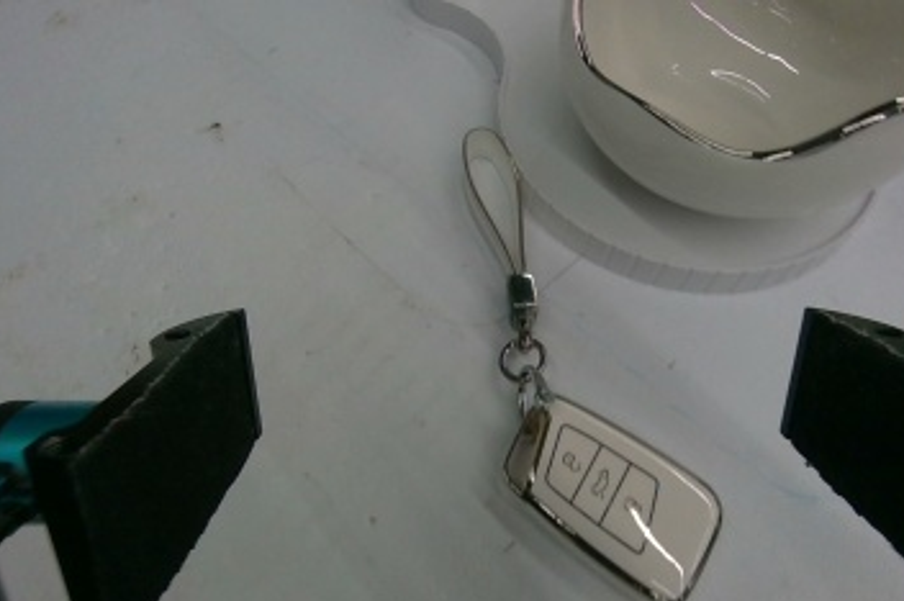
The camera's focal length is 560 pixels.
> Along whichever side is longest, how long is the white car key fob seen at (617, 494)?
0.063 m
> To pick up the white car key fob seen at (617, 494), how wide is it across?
0.035 m
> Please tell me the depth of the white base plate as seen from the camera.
0.212 m
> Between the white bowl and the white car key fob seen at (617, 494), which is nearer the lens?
The white car key fob
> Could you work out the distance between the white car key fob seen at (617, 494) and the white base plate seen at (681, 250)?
0.098 m
